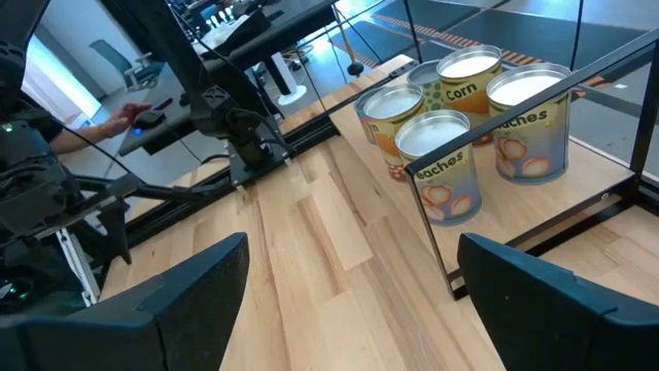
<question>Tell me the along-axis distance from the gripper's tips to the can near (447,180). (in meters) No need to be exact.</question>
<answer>0.19 m.</answer>
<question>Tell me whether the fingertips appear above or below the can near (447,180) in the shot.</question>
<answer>Below.</answer>
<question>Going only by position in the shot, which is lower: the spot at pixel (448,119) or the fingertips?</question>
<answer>The fingertips.</answer>
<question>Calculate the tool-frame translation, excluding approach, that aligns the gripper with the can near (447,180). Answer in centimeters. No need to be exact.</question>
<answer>Right by 10 cm / down by 5 cm.</answer>
